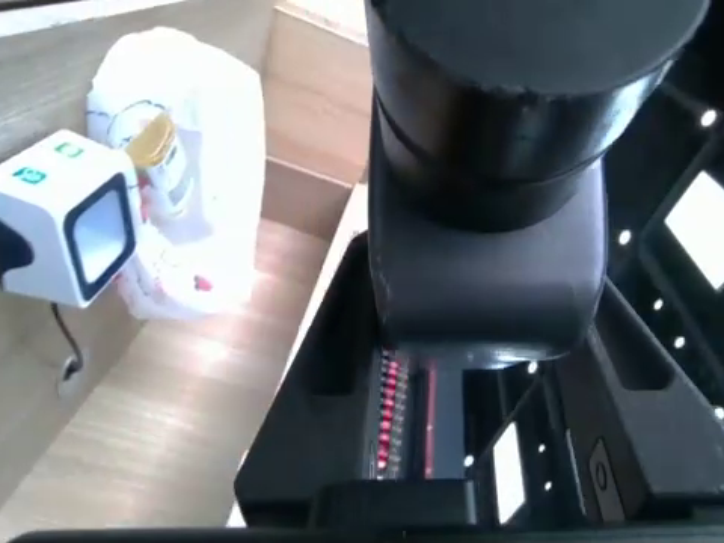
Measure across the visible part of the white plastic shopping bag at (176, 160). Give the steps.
Real span: about 32.4 cm
Edges: (176, 30), (176, 317)
Apparent span = 317 - 30 = 287 px
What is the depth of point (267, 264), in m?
0.96
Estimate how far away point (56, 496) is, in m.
0.54
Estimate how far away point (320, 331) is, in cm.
9.4
